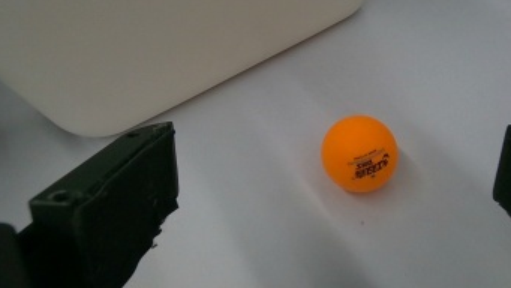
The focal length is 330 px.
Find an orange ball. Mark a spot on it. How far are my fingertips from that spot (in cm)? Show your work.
Where the fingertips would meet: at (327, 126), depth ≈ 11.2 cm
Orange ball: at (361, 156), depth ≈ 15.5 cm
Ahead = object depth - fingertip depth = 15.5 - 11.2 = 4.3 cm
Right of the fingertips ≈ 2.0 cm
Down from the fingertips ≈ 1.7 cm
Straight-line distance = √(ahead² + right² + down²) = √(4.3² + 2.0² + 1.7²) = 5.0 cm
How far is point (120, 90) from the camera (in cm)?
18.2
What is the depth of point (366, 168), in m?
0.155
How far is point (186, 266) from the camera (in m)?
0.162
